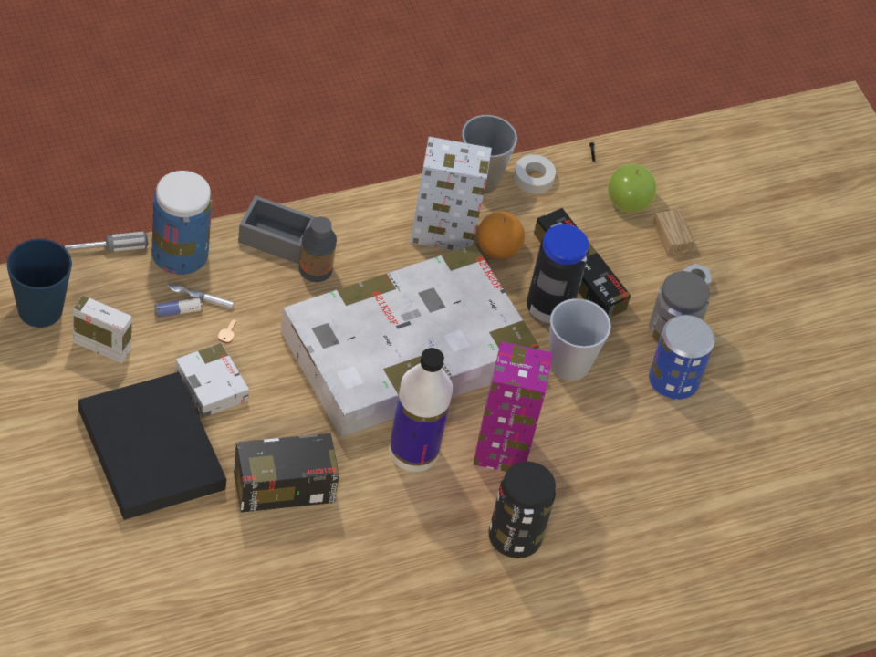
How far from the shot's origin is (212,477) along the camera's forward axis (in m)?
3.175

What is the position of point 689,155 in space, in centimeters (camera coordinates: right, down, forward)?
(38.5, -26.5, 365.9)

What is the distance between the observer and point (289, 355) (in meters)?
3.345

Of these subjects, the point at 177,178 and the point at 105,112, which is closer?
the point at 177,178

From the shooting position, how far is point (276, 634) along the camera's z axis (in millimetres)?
3078

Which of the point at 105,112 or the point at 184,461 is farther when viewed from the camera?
the point at 105,112

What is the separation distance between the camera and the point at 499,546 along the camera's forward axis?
125.02 inches

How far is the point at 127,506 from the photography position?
10.278 feet

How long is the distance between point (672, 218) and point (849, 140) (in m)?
0.366

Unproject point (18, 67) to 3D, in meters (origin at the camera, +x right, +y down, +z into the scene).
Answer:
(-0.801, -0.500, 4.564)

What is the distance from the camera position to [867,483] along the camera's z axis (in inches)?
131.19

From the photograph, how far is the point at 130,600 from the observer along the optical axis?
308.2cm

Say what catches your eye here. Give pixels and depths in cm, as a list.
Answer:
- cup [577, 337]: 339.2 cm
- key [227, 333]: 335.0 cm

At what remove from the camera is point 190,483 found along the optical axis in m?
3.166

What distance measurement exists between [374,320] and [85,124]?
135.7 cm

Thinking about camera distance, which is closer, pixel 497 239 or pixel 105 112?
pixel 497 239

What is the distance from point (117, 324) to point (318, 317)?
281 mm

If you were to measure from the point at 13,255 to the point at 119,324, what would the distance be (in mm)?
177
